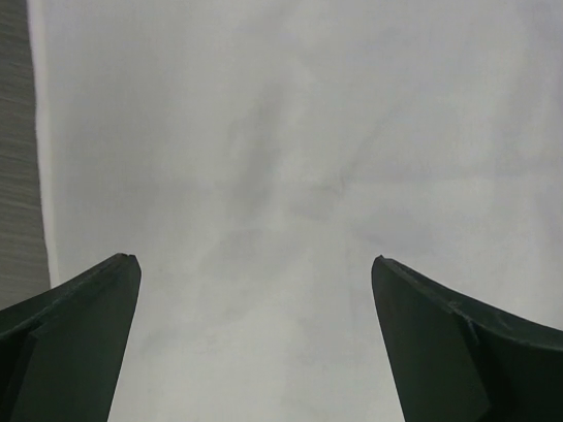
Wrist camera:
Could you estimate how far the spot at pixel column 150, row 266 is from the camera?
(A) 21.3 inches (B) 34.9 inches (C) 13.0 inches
(C)
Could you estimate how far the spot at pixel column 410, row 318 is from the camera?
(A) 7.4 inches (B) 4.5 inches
(B)
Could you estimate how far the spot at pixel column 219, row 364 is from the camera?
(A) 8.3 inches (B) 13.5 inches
(B)
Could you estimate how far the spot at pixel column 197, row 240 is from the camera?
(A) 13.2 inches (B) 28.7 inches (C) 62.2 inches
(A)
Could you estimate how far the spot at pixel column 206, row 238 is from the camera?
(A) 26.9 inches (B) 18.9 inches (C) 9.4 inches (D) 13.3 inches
(D)
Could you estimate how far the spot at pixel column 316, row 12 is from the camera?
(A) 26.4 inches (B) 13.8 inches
(B)
